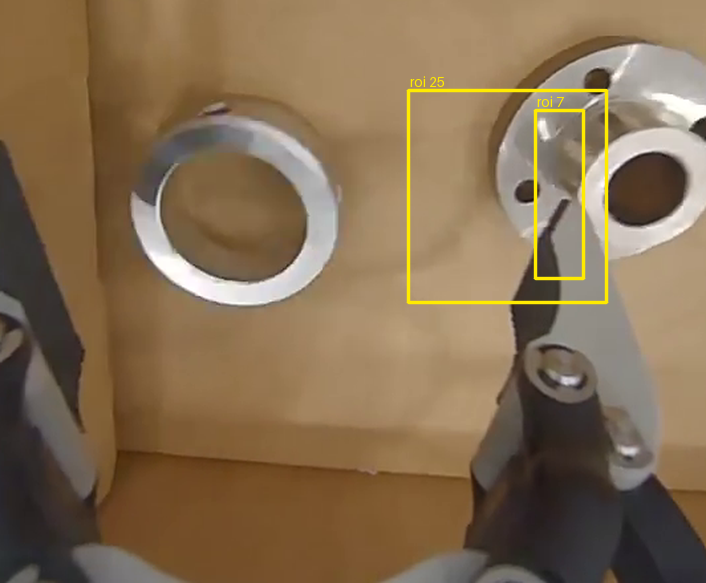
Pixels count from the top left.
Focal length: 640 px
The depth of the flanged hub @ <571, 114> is 5.7 inches.
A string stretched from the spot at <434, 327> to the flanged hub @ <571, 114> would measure 2.7 inches.
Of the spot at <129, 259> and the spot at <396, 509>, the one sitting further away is the spot at <396, 509>.
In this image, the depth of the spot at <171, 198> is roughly 6.0 inches.
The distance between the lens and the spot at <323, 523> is 8.2 inches.
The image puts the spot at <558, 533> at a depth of 3.0 inches.
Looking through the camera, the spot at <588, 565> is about 3.0 inches away.
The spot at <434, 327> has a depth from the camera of 7.3 inches.
